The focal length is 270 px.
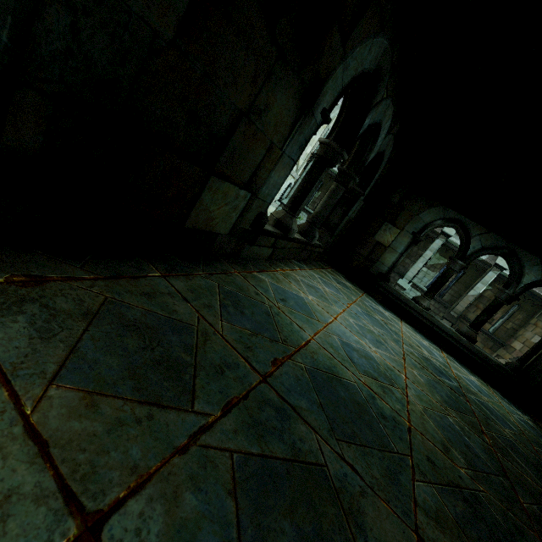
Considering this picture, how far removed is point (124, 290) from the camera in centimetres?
134

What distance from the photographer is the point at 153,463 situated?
0.78m

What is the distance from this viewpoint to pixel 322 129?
20.8 m

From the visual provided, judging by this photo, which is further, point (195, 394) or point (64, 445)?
point (195, 394)

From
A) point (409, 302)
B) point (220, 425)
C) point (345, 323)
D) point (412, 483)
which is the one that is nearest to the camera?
point (220, 425)

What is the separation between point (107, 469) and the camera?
71cm

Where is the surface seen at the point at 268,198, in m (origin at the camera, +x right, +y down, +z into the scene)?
(-0.02, -0.68, 2.54)

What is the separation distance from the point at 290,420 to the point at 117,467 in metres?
0.74

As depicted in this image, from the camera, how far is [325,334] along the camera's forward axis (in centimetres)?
239

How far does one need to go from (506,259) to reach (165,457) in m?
6.31

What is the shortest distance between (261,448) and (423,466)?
113 cm

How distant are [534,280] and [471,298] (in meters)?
15.6

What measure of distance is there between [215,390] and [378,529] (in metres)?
0.80

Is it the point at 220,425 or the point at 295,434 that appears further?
the point at 295,434

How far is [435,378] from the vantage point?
10.6 feet

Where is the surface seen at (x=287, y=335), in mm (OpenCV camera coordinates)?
(119, 466, 1951)

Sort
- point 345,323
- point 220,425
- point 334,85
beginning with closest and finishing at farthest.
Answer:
point 220,425 < point 334,85 < point 345,323

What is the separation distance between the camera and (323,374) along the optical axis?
1776mm

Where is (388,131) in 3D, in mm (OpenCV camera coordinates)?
(1696, -2014, 3918)

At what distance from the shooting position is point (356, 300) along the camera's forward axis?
4555 mm

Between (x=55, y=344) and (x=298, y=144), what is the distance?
2190 millimetres

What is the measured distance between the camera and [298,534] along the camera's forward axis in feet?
2.76

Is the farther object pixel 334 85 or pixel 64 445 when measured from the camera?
pixel 334 85
